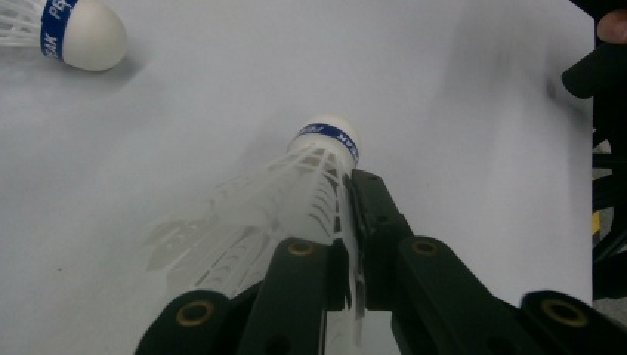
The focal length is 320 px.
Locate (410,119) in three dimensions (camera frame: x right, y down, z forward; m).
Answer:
(0.053, -0.032, 0.175)

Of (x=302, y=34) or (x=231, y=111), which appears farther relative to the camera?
(x=302, y=34)

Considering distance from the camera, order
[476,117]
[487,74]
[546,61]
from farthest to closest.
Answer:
[546,61] → [487,74] → [476,117]

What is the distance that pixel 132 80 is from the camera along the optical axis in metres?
0.13

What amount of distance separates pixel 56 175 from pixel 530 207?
21.9 centimetres

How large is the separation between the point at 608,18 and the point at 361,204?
0.20 m

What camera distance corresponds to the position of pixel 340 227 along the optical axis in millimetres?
90

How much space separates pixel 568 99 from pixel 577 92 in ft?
0.09

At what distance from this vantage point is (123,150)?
121 millimetres

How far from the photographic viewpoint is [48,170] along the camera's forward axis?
0.361 feet

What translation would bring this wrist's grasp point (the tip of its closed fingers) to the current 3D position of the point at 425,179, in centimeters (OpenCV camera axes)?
(4.6, -0.7, 4.7)

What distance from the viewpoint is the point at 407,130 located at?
0.560ft

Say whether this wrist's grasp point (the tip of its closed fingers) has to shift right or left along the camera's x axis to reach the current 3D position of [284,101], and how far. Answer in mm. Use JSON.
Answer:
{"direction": "left", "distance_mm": 24}

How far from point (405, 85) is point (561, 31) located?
0.626 feet

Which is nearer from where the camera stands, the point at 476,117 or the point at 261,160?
the point at 261,160

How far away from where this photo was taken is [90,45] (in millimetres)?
114

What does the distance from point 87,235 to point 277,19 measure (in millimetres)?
138

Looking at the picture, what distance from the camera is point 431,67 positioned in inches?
7.82

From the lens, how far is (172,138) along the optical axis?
5.07 inches

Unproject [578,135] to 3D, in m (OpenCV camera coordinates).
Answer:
(0.181, -0.029, 0.217)

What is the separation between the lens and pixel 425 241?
0.07 m

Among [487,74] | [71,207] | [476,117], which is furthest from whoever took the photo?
[487,74]

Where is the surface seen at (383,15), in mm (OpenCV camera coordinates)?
(45, -105, 206)

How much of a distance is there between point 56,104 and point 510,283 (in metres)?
0.21

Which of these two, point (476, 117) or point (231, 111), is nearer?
point (231, 111)

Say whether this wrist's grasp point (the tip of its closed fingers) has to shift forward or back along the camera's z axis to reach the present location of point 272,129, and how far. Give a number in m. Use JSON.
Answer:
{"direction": "forward", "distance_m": 0.032}

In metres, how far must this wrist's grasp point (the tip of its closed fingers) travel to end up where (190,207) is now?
0.06
